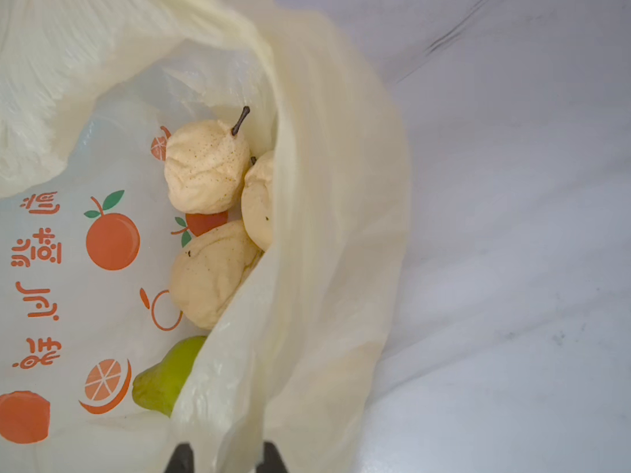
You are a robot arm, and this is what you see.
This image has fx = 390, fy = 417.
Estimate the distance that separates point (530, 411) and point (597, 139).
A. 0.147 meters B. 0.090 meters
A
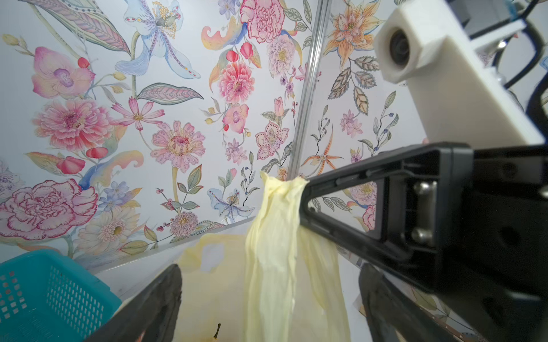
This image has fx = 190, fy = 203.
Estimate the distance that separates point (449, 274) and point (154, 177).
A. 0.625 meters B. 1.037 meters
A
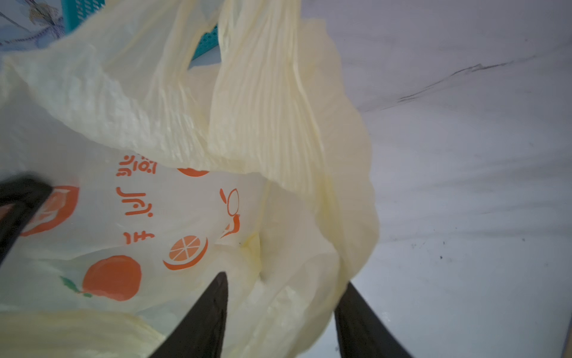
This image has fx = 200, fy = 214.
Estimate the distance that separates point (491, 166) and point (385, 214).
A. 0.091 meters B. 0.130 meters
B
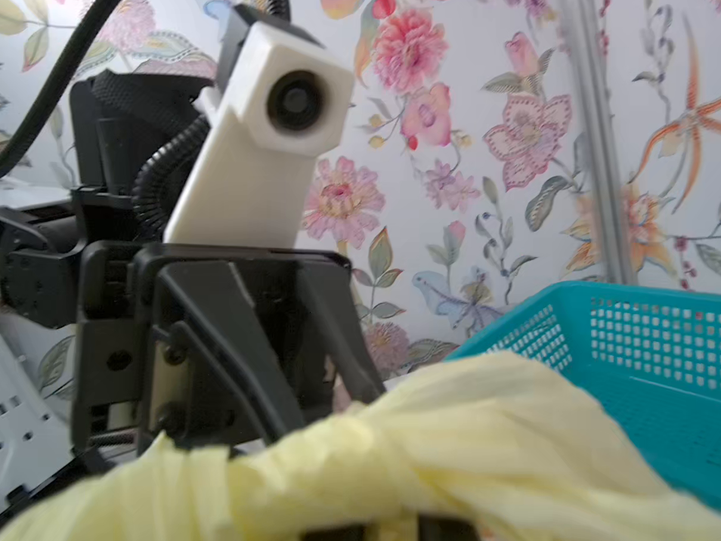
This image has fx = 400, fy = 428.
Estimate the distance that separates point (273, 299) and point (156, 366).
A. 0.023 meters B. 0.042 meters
B
